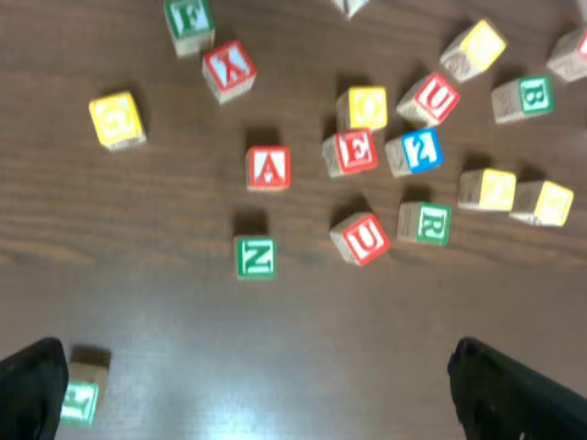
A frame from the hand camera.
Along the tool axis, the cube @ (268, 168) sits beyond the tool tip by 209 mm.
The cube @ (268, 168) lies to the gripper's right.
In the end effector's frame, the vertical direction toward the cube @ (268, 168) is down.
